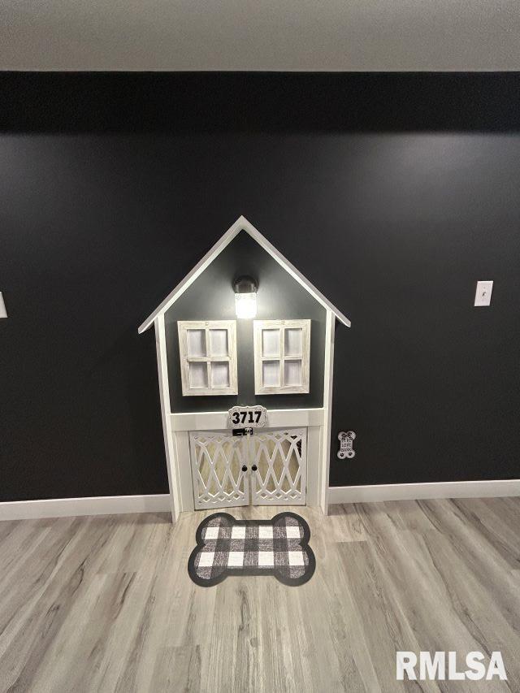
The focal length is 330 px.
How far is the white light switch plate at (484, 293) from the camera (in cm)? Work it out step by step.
Edges: (485, 280), (481, 307)
True size ≈ 14.6 cm
Size in the image = √((485 - 481)² + (307 - 280)²) = 27 px
Distance from the camera = focal length · true size / size in the image = 330 · 14.6 / 27 = 178.4 cm
